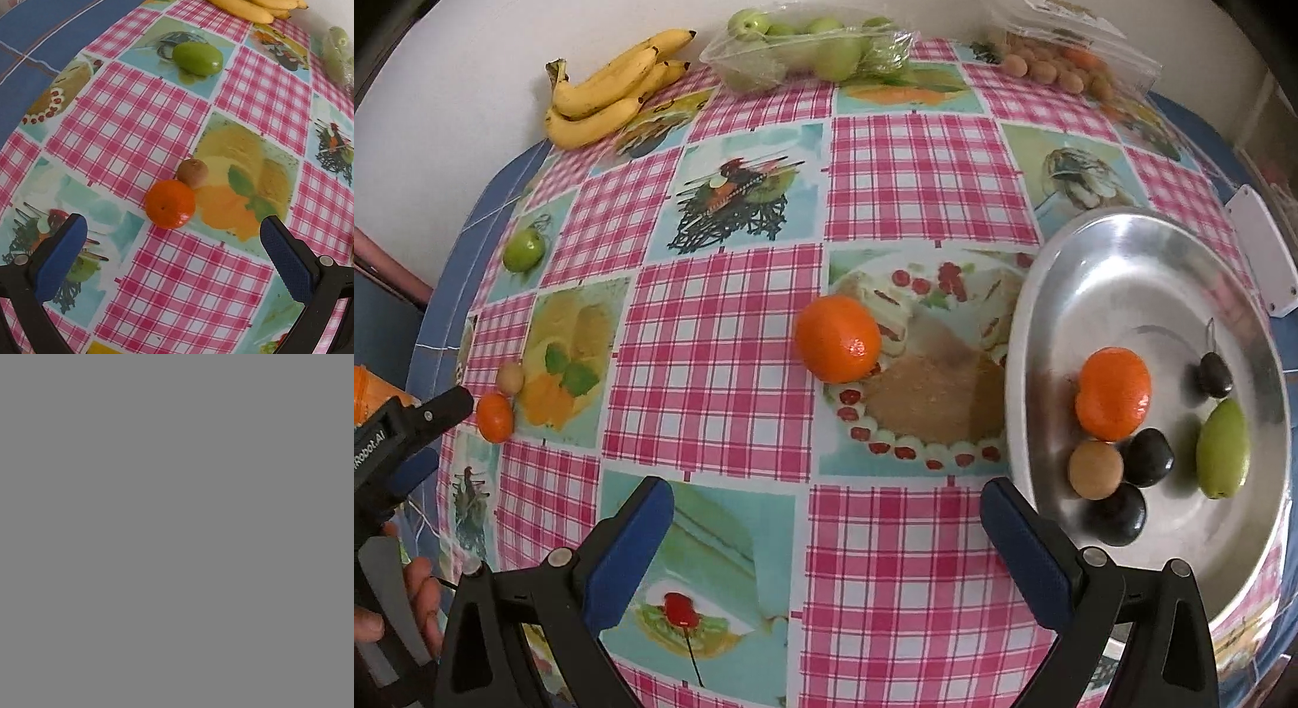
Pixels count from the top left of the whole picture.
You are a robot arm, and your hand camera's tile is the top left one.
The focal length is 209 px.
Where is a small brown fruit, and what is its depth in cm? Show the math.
Location: (192, 168)
Edges: (179, 164), (204, 180)
Size in pixels = sqrt((204 - 179)^2 + (180 - 164)^2) = 30 px
Physical size ≈ 2.3 cm
Depth = focal length * physical size / size in pixels = 209 * 2.3 / 30 = 16.0 cm
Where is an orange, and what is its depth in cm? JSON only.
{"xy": [170, 204], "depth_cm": 14.2}
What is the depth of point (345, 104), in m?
0.253
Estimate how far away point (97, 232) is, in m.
0.153
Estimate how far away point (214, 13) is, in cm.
28.5
